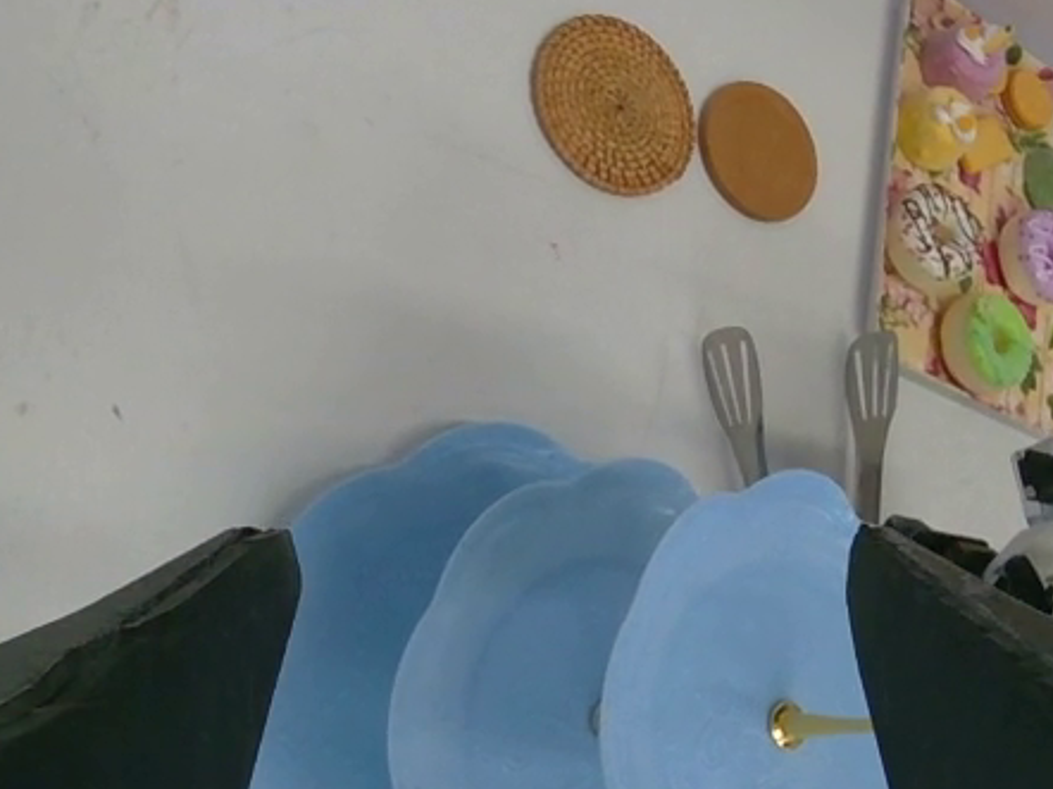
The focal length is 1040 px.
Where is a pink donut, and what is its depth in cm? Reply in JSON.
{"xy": [1039, 244], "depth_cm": 72.7}
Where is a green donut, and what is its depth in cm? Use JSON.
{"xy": [999, 332], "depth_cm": 70.0}
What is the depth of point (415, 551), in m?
0.46
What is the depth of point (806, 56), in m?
0.66
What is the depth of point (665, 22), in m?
0.60
